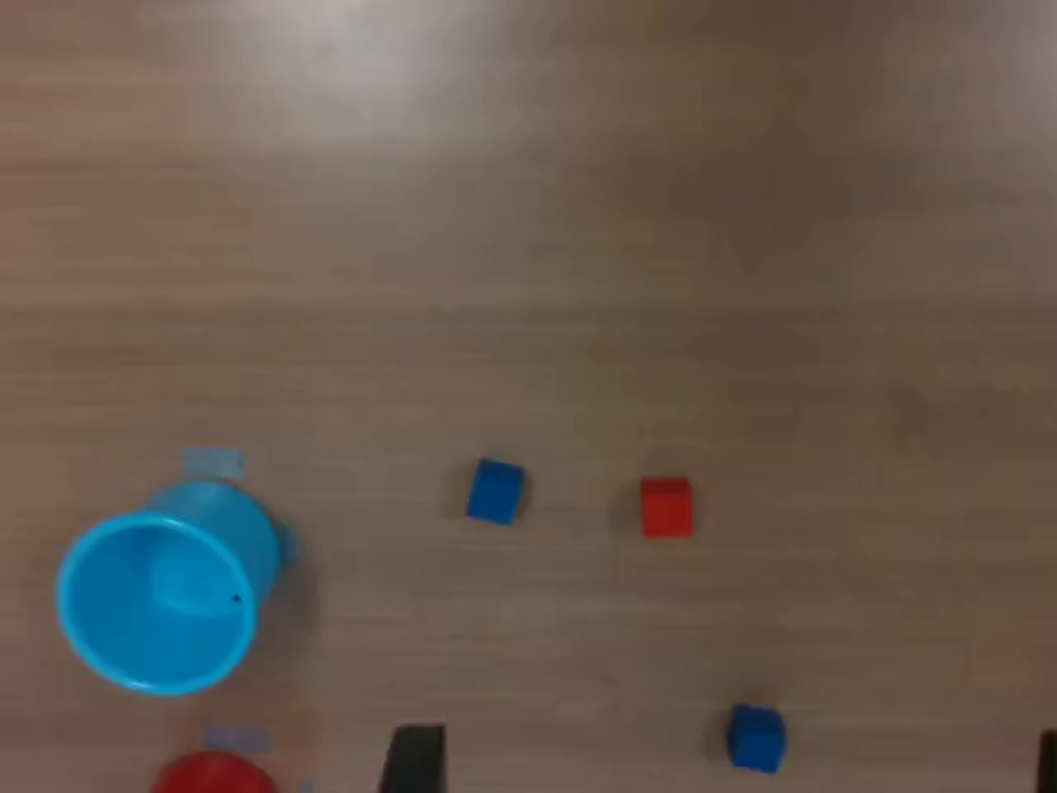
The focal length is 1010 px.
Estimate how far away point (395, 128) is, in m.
0.511
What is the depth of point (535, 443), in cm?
55.2
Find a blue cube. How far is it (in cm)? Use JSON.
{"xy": [753, 734], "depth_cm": 56.3}
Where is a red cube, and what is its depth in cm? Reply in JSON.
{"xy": [666, 496], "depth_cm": 53.1}
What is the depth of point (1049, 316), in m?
0.521
